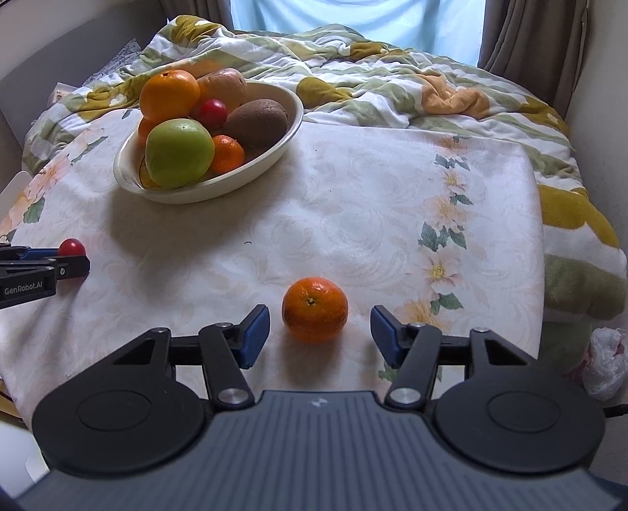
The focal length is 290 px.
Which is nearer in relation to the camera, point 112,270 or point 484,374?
point 484,374

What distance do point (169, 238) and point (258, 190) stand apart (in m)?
0.085

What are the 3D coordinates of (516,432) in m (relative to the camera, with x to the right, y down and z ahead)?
(0.039, 0.037, 0.038)

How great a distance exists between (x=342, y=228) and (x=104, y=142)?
1.251 feet

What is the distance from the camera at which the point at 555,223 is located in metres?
0.327

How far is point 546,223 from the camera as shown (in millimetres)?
335

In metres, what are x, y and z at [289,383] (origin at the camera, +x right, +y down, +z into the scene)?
(-0.016, 0.080, 0.151)

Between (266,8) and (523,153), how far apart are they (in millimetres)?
1591

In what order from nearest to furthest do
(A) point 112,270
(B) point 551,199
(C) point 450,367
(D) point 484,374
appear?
(D) point 484,374
(C) point 450,367
(A) point 112,270
(B) point 551,199

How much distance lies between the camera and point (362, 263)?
19.5cm

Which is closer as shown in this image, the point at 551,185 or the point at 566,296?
the point at 566,296

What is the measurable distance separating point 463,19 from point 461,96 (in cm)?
72.8

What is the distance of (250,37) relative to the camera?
0.792 m

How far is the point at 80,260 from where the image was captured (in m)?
0.187

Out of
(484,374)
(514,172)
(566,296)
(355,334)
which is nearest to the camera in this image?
(484,374)

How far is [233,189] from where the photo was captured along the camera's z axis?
227mm

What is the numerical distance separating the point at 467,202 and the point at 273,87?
0.236 m

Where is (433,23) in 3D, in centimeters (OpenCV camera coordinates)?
(53.9, -101.0, 100.0)

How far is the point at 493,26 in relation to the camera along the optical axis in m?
0.794

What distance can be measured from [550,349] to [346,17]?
1.518 m

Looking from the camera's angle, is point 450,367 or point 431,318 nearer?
point 450,367

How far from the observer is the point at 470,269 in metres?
0.185

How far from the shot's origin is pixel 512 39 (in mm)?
763
